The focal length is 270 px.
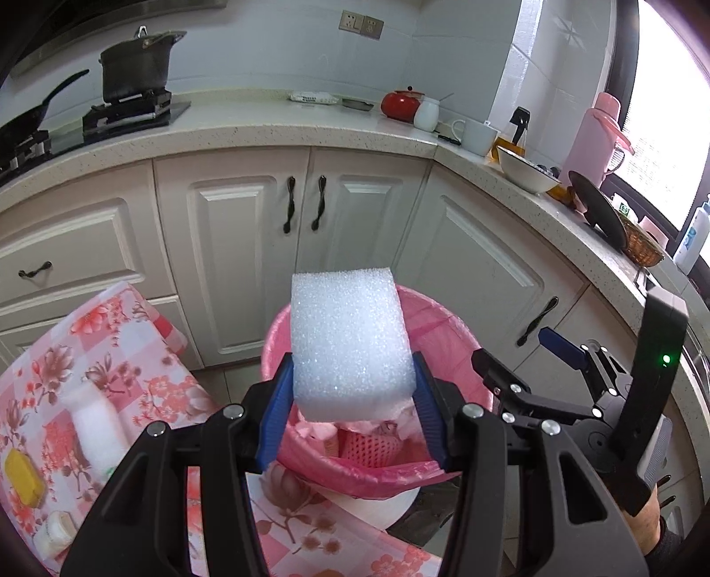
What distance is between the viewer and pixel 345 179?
1.777 feet

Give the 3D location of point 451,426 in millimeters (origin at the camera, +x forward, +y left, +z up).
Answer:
(67, -28, -38)

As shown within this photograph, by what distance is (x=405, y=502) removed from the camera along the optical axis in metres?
0.320

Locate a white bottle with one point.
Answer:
[98, 426]

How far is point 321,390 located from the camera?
0.331 feet

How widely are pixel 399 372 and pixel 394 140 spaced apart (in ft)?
1.673

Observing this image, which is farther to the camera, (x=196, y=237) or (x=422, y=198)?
(x=422, y=198)

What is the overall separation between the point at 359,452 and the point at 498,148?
0.559 m

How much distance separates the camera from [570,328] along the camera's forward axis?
1.182 ft

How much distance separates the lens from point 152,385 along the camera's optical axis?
0.769 feet

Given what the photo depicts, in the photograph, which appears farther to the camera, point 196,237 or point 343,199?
point 343,199

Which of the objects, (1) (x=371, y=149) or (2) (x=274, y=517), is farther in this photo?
(1) (x=371, y=149)

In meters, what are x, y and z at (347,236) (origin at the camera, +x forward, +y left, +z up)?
(0.656, 0.015, 0.135)

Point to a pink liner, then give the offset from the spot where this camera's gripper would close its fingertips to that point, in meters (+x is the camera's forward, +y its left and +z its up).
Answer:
(448, 346), offset (0.194, -0.120, -0.034)

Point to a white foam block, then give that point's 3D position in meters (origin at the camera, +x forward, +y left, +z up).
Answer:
(346, 329), at (0.113, 0.003, -0.015)

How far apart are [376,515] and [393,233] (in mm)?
640

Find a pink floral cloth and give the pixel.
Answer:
(67, 355)

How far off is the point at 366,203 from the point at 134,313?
0.518 metres

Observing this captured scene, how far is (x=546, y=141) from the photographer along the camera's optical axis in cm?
70.7

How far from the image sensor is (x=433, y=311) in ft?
1.081

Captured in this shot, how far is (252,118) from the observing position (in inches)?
15.52
